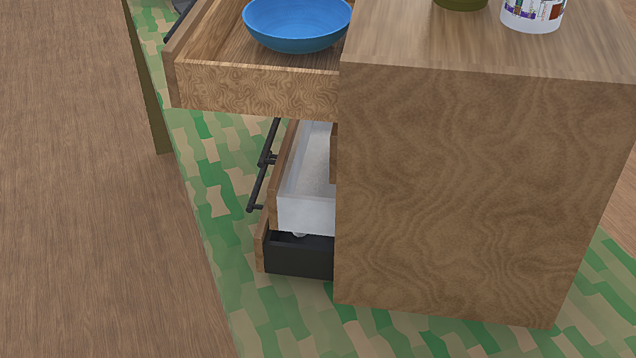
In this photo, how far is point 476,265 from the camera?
2.449ft

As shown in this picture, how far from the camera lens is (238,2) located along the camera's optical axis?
846 mm

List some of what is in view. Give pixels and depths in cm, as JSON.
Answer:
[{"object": "bowl", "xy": [297, 23], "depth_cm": 83.2}]

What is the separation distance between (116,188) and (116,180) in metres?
0.046

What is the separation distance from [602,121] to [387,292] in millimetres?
361

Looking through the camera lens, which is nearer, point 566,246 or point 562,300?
point 566,246

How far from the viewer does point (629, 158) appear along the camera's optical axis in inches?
85.70

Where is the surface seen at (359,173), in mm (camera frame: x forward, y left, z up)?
(677, -48, 6)

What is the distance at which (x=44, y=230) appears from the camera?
189.9 centimetres

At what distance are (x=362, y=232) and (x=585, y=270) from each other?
0.384 meters

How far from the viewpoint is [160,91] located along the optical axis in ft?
4.126

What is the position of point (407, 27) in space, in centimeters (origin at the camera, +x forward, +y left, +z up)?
(64.1, -9.8, 16.5)

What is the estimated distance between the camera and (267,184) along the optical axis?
1035 millimetres

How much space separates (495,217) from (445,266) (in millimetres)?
105

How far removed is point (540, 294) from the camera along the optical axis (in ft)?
2.505

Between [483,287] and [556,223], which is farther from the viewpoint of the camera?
[483,287]

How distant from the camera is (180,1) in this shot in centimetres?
155.9

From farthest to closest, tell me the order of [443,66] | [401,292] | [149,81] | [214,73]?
1. [149,81]
2. [401,292]
3. [214,73]
4. [443,66]
